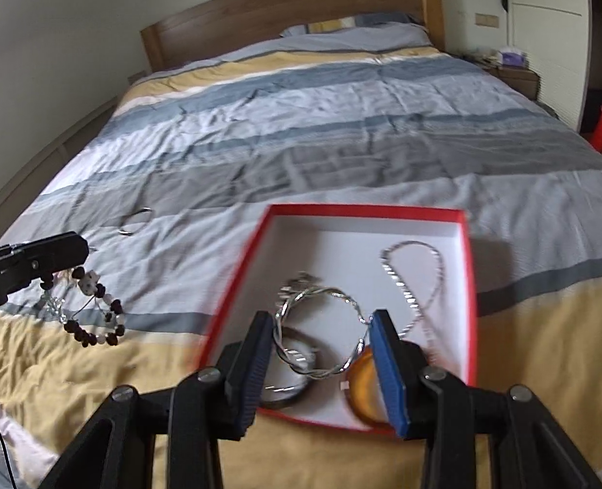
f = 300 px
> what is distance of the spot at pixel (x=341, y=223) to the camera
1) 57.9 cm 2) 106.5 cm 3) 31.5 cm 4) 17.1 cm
3) 31.5 cm
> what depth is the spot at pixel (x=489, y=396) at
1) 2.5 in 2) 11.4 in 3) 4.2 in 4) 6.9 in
1) 2.5 in
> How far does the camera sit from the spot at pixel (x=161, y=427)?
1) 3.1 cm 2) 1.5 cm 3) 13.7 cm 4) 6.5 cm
4) 6.5 cm
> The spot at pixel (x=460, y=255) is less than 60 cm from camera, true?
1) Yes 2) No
1) Yes
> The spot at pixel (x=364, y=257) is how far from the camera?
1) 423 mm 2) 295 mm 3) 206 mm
2) 295 mm
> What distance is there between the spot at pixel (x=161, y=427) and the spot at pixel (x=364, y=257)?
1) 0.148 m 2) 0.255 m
2) 0.255 m
